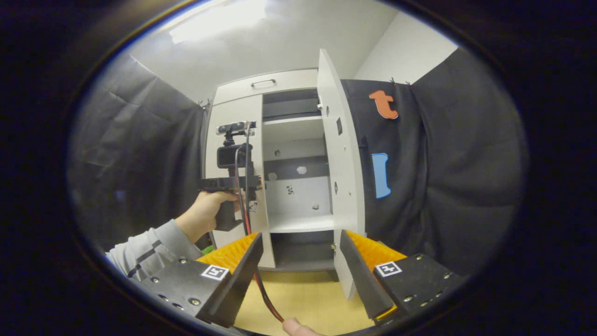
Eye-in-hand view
How far from the camera would you say the point at (x=233, y=67) is? Give it in m. Answer: 1.532 m
How far from the camera would you say the point at (x=326, y=81) is? Give it in m. Answer: 0.344 m
How far from the camera would you say the point at (x=274, y=190) is? Give it in m. Answer: 0.808 m
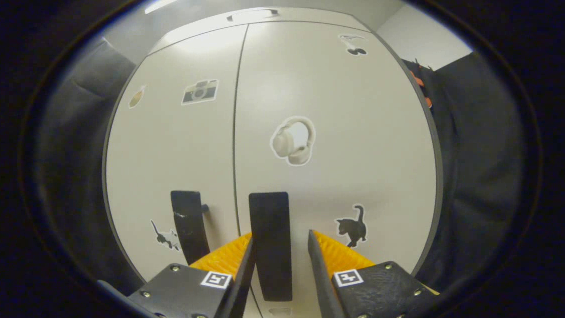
How far from the camera would you say the point at (x=386, y=122) is? Give it in m. Answer: 0.164 m
How far from the camera would you say the point at (x=364, y=99) is? Give it in m. Answer: 0.169 m
How far from the camera would you say the point at (x=294, y=94) is? Give it in m. Answer: 0.170 m
